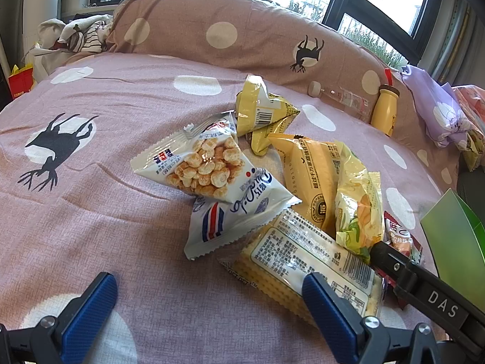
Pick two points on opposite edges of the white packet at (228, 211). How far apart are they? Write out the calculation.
True size ≈ 6.1 cm
Edges: (189, 234), (279, 182)
Size in the image = √((279 - 189)² + (234 - 182)²) = 104 px
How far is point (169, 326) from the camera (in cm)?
9.5
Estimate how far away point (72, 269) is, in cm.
9.7
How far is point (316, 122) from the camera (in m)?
0.278
